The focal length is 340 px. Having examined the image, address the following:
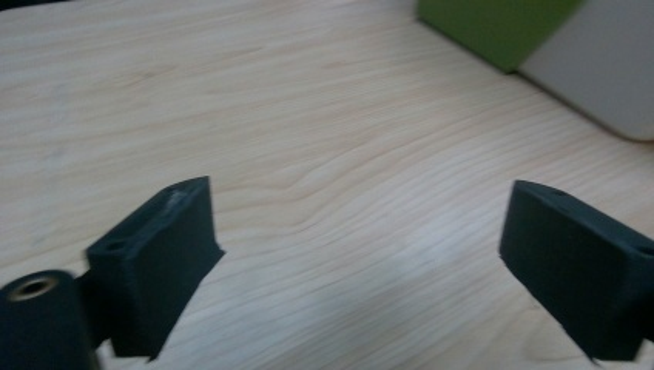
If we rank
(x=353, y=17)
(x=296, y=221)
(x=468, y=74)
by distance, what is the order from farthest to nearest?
(x=353, y=17) → (x=468, y=74) → (x=296, y=221)

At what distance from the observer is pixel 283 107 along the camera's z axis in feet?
0.754

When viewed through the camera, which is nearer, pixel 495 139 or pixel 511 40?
pixel 495 139

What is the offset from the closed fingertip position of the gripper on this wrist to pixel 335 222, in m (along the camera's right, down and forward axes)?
(-0.005, 0.011, 0.052)

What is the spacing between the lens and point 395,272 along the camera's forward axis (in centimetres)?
14.8

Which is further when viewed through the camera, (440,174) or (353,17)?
(353,17)

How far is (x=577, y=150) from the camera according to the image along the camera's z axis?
197mm

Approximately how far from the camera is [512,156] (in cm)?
19.4

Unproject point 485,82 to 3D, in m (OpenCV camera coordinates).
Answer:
(0.117, -0.076, 0.246)

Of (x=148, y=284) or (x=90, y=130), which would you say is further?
(x=90, y=130)

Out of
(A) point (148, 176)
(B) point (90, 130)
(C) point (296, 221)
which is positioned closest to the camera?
(C) point (296, 221)

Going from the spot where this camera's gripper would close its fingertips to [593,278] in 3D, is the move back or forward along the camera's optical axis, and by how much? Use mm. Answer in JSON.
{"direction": "back", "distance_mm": 47}

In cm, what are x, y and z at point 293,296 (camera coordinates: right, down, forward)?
(-1.4, 4.7, 14.1)

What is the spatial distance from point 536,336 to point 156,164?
205 millimetres

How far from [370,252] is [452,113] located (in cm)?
12.1

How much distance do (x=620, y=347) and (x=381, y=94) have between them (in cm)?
19.9

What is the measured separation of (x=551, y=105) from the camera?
22.6cm

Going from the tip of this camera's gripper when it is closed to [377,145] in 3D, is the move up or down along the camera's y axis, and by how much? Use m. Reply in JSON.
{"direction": "up", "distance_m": 0.031}

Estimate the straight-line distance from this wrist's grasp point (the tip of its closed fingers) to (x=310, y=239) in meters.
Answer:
0.052

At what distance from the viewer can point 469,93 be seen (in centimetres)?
23.7

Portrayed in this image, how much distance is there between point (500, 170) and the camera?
18.7 centimetres

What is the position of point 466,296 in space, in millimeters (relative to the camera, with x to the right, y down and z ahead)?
(59, 47, 140)

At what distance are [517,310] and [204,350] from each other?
126mm

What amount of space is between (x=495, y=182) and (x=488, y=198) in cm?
1.3

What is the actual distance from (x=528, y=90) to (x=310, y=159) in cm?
16.8

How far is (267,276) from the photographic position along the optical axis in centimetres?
14.7

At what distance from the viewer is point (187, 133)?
8.37 inches
